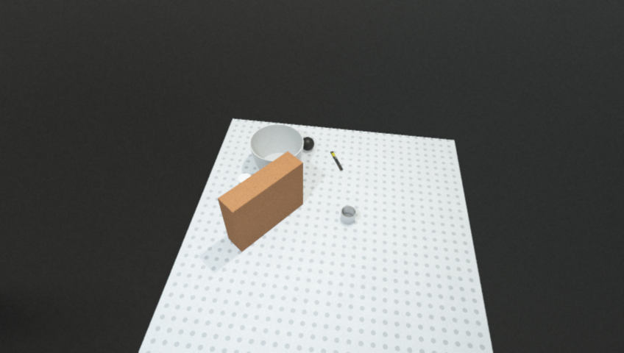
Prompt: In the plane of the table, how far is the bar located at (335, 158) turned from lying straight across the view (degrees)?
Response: 70°

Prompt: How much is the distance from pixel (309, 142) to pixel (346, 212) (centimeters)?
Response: 24 centimetres

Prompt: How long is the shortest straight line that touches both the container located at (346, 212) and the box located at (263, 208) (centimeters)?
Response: 10 centimetres

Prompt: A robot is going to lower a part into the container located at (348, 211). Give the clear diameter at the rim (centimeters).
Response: 3 centimetres

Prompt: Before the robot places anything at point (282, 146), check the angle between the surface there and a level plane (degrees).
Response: 73°

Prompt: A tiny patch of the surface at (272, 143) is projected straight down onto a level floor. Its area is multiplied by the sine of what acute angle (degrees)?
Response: 14°

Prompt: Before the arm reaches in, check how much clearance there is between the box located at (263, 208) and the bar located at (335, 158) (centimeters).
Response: 16 centimetres

